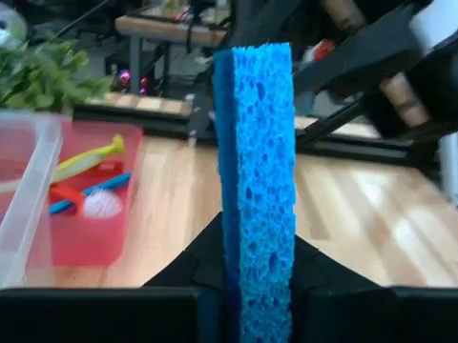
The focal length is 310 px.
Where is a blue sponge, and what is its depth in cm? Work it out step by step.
Location: (254, 81)
Edge pixels: (222, 195), (295, 192)
Span in the image = sqrt((295 - 222)^2 + (195 - 192)^2) = 73 px
True span ≈ 1.6 cm
Distance from the camera = focal length * true span / span in the image = 310 * 1.6 / 73 = 6.8 cm
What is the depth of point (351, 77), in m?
0.163
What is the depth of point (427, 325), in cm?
3.6
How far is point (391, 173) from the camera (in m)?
0.530
